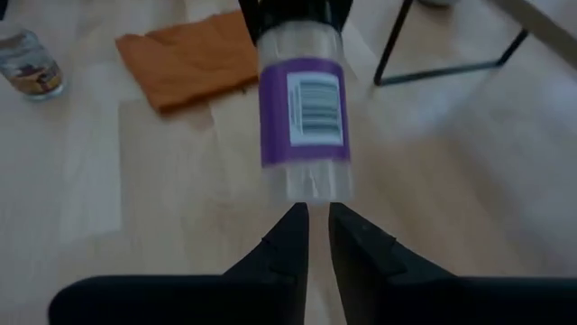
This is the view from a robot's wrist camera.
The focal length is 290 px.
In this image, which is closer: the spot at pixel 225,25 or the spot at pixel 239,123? The spot at pixel 239,123
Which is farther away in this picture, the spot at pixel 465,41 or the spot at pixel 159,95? The spot at pixel 465,41
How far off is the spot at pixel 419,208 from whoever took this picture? 25.9 centimetres
